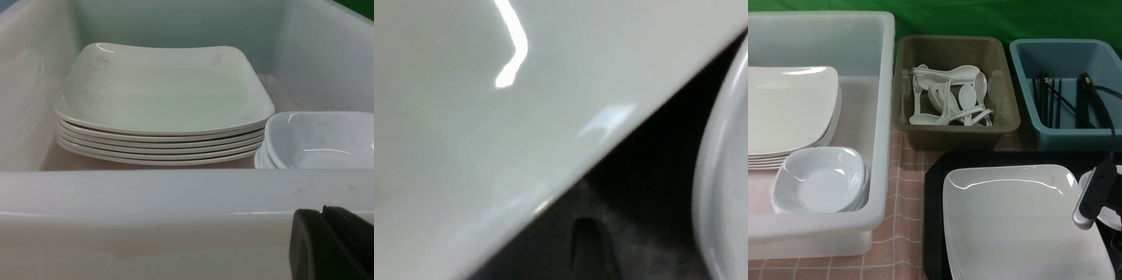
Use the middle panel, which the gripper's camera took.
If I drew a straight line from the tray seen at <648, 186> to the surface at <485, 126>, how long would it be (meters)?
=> Somewhere around 0.065 m.
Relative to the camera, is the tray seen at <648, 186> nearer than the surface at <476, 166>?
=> no
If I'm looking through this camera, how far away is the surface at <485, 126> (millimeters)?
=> 127 mm or so.
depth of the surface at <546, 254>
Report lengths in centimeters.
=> Close to 15.6 cm.
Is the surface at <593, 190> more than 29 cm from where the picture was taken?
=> no
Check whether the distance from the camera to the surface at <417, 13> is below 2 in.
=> no
